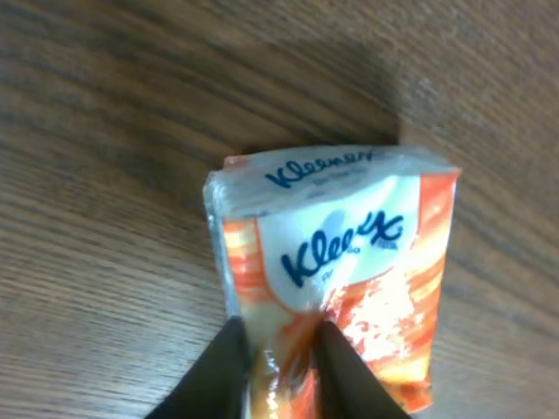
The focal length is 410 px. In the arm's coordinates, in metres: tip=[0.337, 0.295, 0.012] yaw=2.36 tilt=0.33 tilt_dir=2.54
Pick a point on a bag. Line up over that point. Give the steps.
Bag: at (329, 215)
Going straight down, the gripper lands at: (278, 341)
Gap right in the picture ~ 0.008 m
Gap up in the picture ~ 0.035 m
Picture right, in the arm's axes = (cos(yaw), sin(yaw)) = (cos(2.36), sin(2.36)) = (-0.710, 0.704)
Picture up, in the arm's axes = (-sin(yaw), cos(yaw)) = (-0.704, -0.710)
Move = gap right * picture right + gap up * picture up = 0.008 * (-0.710, 0.704) + 0.035 * (-0.704, -0.710) = (-0.030, -0.019) m
Goal = tip + move = (0.337, 0.295) + (-0.030, -0.019) = (0.307, 0.276) m
Distance to move = sqrt((-0.030)**2 + (-0.019)**2) = 0.036 m
Already lined up (within 0.02 m)? 0.036 >= 0.02, so no
